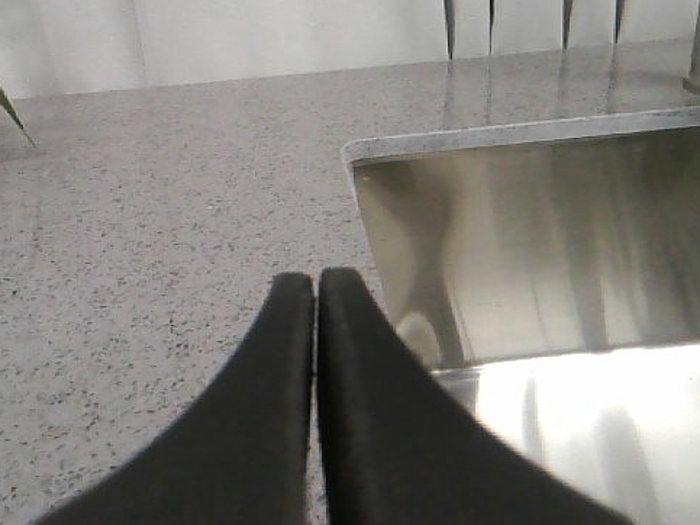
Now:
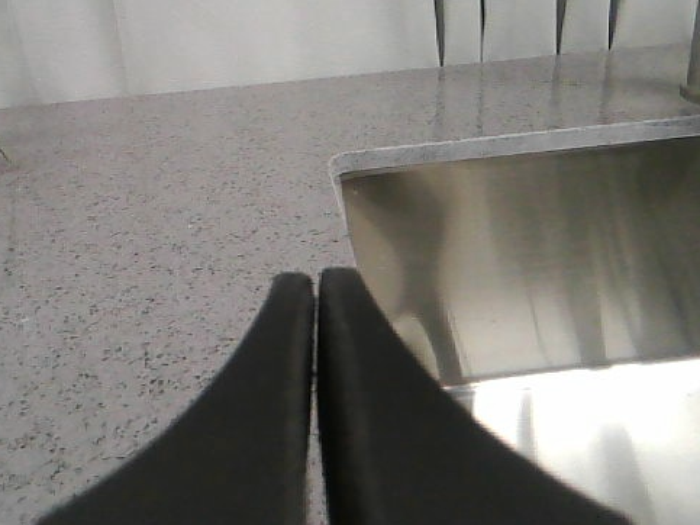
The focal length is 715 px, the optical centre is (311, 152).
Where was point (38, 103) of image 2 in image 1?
[60, 94]
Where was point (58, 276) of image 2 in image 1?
[86, 252]
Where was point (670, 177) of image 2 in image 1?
[672, 166]
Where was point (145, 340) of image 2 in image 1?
[170, 309]
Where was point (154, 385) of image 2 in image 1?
[180, 348]
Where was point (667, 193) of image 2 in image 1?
[670, 182]
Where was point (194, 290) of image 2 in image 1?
[215, 265]
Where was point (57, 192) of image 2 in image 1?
[81, 176]
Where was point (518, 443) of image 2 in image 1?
[522, 425]
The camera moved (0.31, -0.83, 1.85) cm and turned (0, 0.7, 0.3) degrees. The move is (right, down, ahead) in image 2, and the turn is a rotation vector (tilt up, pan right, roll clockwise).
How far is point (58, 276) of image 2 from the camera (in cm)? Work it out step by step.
Match in image 1: (86, 252)
Lens distortion: small
Without the rotation = (86, 252) rotated by (0, -0.7, -0.3) degrees = (77, 254)
Disparity in y = 254 - 276 = -22 px
Pixels from centre = 254 - 152 = 102 px
Depth = (focal length * move down - pixels from centre * move ahead) / disparity = (715 * (-0.83) - 102 * 1.85) / (-22) = (-593.45 - 188.7) / (-22) = -782.15 / (-22) = 35.6 cm
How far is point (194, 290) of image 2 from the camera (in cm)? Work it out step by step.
Match in image 1: (215, 265)
Lens distortion: small
Without the rotation = (215, 265) rotated by (0, -0.7, -0.3) degrees = (207, 266)
Disparity in y = 266 - 290 = -24 px
Pixels from centre = 266 - 152 = 114 px
Depth = (focal length * move down - pixels from centre * move ahead) / disparity = (715 * (-0.83) - 114 * 1.85) / (-24) = (-593.45 - 210.9) / (-24) = -804.35 / (-24) = 33.5 cm
